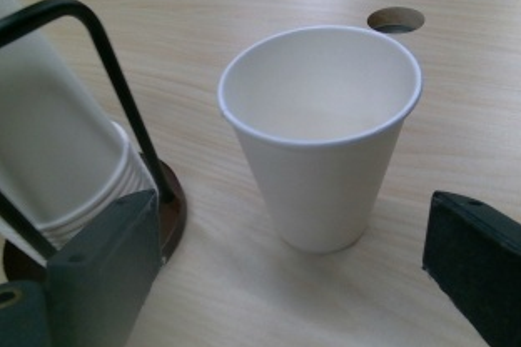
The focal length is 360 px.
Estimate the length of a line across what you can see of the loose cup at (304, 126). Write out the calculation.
Real size: about 7.0 cm
Edges: (218, 91), (388, 161)
Size in the image = sqrt((388 - 218)^2 + (161 - 91)^2) = 184 px
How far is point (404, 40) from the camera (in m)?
0.30
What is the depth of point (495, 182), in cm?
19.9
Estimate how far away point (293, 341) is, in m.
0.16
